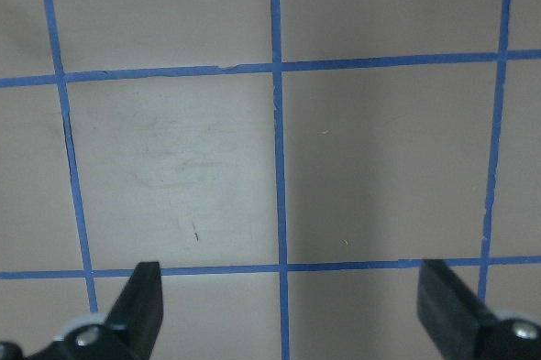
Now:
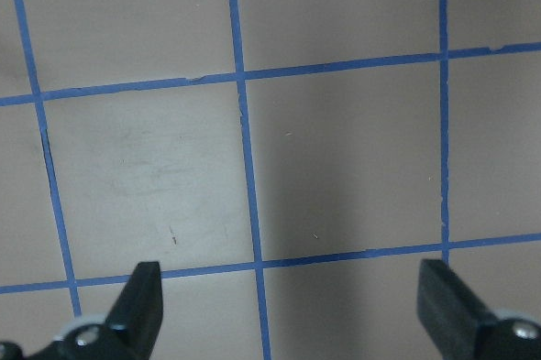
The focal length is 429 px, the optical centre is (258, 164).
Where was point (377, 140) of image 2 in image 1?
[420, 144]
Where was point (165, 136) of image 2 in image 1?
[193, 127]
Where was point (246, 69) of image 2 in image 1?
[283, 59]
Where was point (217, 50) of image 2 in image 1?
[254, 38]
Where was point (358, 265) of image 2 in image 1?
[389, 274]
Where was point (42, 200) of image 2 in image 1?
[61, 186]
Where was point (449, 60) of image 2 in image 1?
[508, 62]
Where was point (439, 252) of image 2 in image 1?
[477, 267]
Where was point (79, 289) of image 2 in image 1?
[95, 279]
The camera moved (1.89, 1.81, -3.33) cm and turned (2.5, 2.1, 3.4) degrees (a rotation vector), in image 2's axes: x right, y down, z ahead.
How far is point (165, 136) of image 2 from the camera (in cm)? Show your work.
Match in image 1: (193, 127)
Lens distortion: small
Corrected for the turn = (193, 127) rotated by (-2.5, -2.1, -3.4) degrees = (175, 150)
Parallax in y = 150 - 136 = 14 px
Pixels from centre = 150 - 164 = -14 px
Depth = (focal length * move down - pixels from centre * move ahead) / parallax = (429 * 1.81 - (-14) * (-3.33)) / 14 = (776.49 - 46.62) / 14 = 729.87 / 14 = 52.1 cm
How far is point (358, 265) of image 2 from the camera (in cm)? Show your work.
Match in image 1: (389, 274)
Lens distortion: small
Corrected for the turn = (389, 274) rotated by (-2.5, -2.1, -3.4) degrees = (380, 285)
Parallax in x = 380 - 358 = 22 px
Pixels from centre = 380 - 258 = 122 px
Depth = (focal length * move right - pixels from centre * move ahead) / parallax = (429 * 1.89 - 122 * (-3.33)) / 22 = (810.81 - (-406.26)) / 22 = 1217.07 / 22 = 55.3 cm
